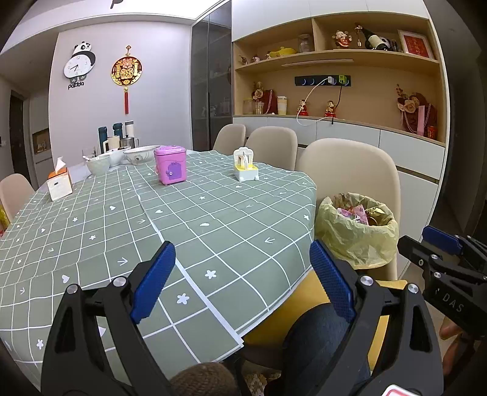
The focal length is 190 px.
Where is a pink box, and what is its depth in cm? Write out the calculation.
Location: (170, 164)
Edge pixels: (170, 145), (170, 184)
Span in pixels = 184 - 145 = 39 px
Actual span: about 9.9 cm
Distance from the camera = focal length * actual span / span in pixels = 190 * 9.9 / 39 = 48.2 cm
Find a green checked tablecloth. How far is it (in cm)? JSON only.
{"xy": [183, 219], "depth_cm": 30.5}
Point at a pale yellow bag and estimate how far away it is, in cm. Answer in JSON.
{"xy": [356, 231], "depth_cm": 36.7}
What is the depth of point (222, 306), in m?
0.157
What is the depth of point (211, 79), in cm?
169.7
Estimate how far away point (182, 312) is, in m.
0.145
